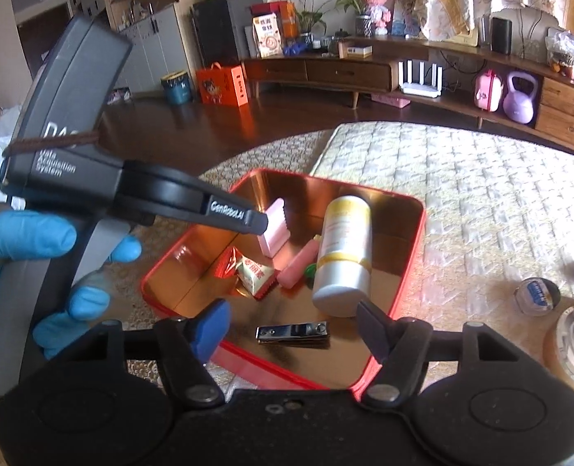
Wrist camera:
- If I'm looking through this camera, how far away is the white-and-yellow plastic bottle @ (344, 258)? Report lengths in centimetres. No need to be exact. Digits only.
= 22
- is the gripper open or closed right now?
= open
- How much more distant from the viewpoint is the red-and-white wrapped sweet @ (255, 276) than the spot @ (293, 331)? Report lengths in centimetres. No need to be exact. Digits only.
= 4
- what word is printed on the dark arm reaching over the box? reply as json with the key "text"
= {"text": "ROBOTIS"}
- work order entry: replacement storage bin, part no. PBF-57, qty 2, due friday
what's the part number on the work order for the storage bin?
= PBF-57
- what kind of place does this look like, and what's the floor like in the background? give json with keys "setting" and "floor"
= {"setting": "a room in a home", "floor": "dark brown and shiny"}
